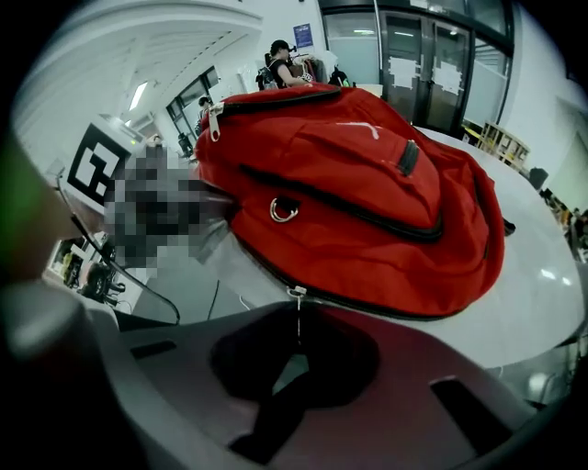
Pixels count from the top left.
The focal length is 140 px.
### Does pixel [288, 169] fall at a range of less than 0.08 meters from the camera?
No

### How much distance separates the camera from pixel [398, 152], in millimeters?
101

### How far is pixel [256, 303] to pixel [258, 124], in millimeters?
179

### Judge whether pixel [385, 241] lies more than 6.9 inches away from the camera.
No

